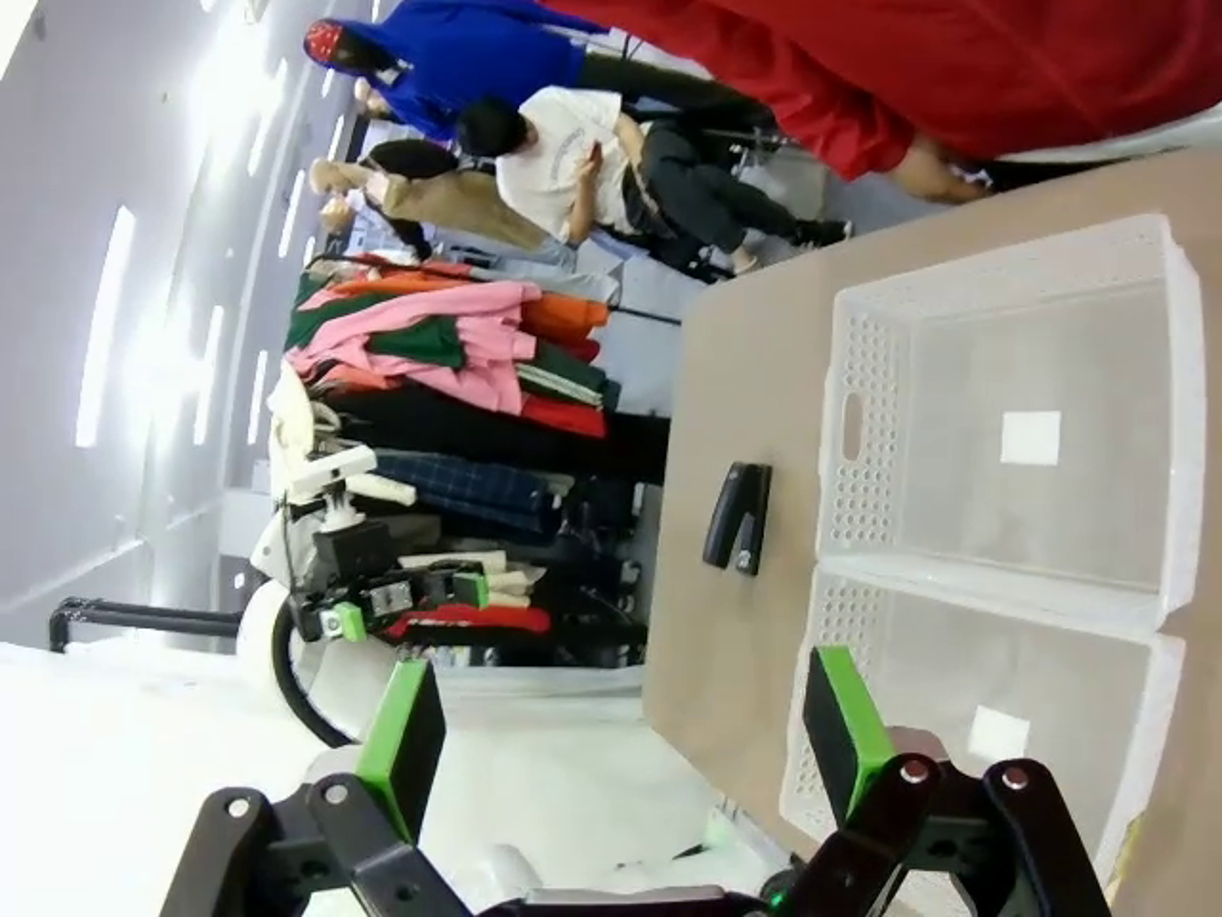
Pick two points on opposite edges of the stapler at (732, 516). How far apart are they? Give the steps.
True size ≈ 5.5 cm
Opposite edges: (713, 514), (764, 521)
Size in the image = sqrt((764 - 713)^2 + (521 - 514)^2) = 51 px
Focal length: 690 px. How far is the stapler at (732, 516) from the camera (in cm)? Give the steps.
Depth = focal length * true size / size in the image = 690 * 5.5 / 51 = 74.4 cm
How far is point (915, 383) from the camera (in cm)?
52.2
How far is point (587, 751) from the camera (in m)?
1.863
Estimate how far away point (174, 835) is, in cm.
131.2
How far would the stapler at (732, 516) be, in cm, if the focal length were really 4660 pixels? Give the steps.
Depth = focal length * true size / size in the image = 4660 * 5.5 / 51 = 502.5 cm
